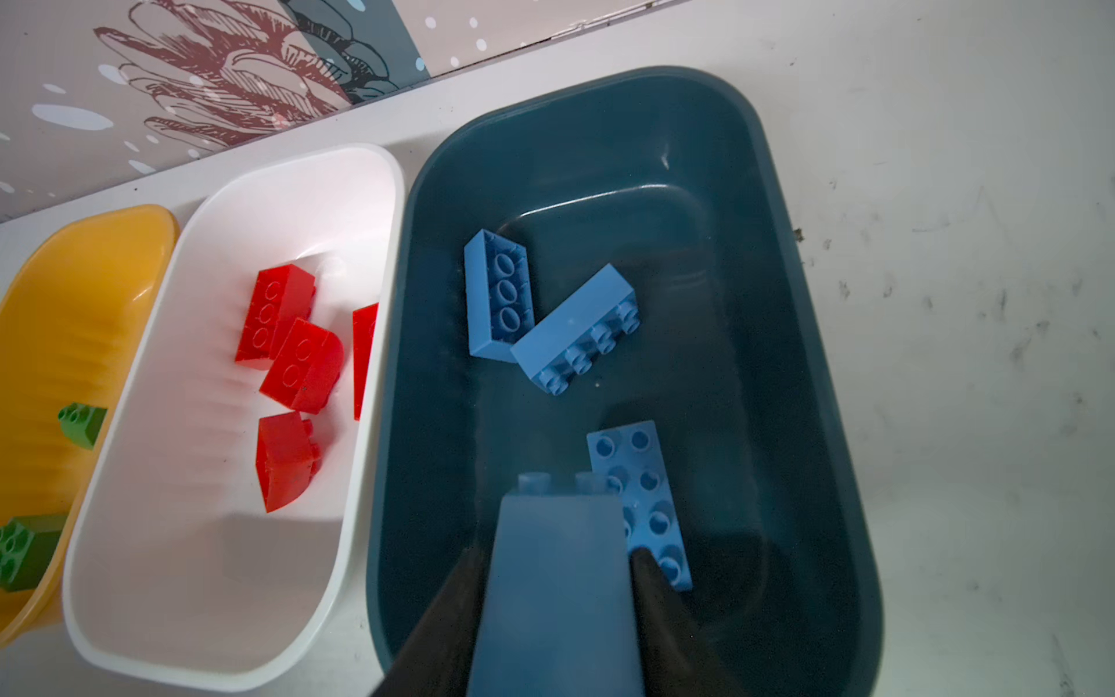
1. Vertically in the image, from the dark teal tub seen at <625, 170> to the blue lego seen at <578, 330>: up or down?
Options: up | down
down
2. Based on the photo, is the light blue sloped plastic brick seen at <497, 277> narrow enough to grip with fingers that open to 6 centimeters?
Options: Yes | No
Yes
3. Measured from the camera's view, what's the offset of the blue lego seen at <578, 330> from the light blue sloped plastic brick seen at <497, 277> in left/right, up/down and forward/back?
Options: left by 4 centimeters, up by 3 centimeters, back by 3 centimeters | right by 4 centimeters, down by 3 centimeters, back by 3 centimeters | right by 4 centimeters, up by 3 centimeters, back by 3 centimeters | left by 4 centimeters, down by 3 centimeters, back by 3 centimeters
right by 4 centimeters, down by 3 centimeters, back by 3 centimeters
